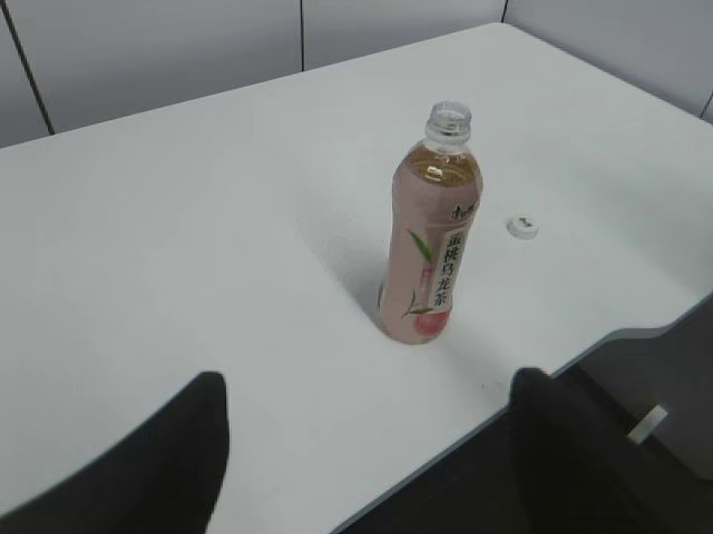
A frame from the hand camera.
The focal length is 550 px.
| fingertip plane to the bottle | 0.245 meters |
| L/R offset to the bottle | Right 0.048 meters |
